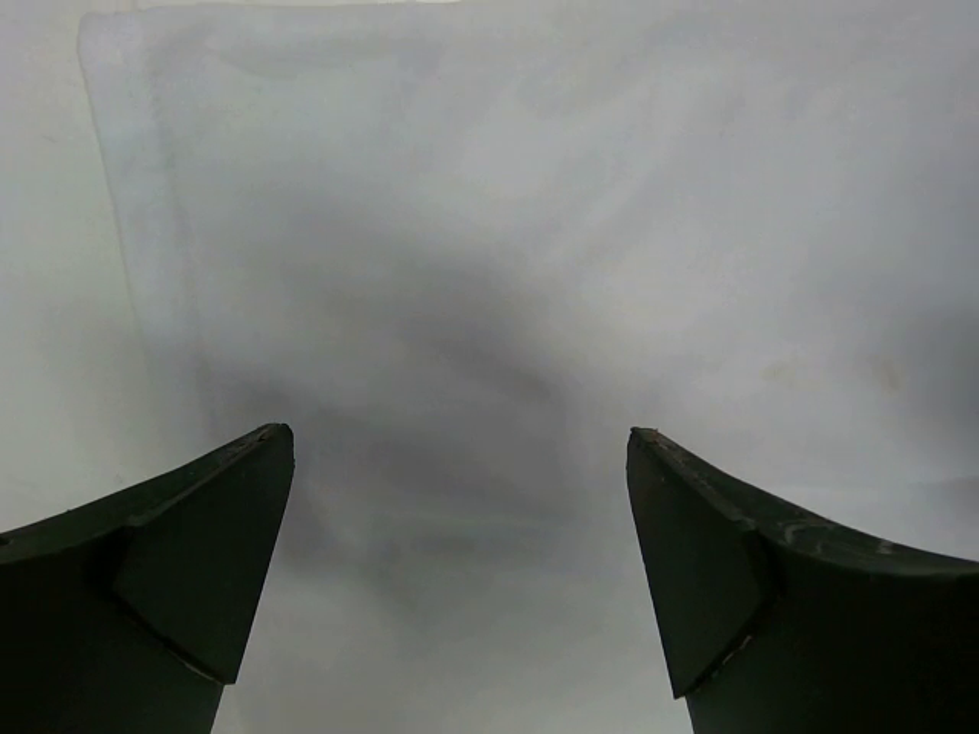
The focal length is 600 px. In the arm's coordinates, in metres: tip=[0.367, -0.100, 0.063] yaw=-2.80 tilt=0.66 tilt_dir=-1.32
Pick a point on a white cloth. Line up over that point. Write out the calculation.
White cloth: at (461, 240)
Going straight down, the gripper lands at: (453, 388)
Gap right in the image: about 0.003 m
Gap up in the image: about 0.048 m
Image right, in the arm's axes = (cos(yaw), sin(yaw)) = (cos(-2.80), sin(-2.80)) = (-0.942, -0.335)
Image up, in the arm's axes = (-sin(yaw), cos(yaw)) = (0.335, -0.942)
Move = gap right * image right + gap up * image up = 0.003 * (-0.942, -0.335) + 0.048 * (0.335, -0.942) = (0.013, -0.046) m
Target = tip + move = (0.367, -0.100) + (0.013, -0.046) = (0.380, -0.146) m
Length of the move = sqrt(0.013^2 + (-0.046)^2) = 0.048 m
Lined up already (within 0.02 m)? 0.048 >= 0.02, so no
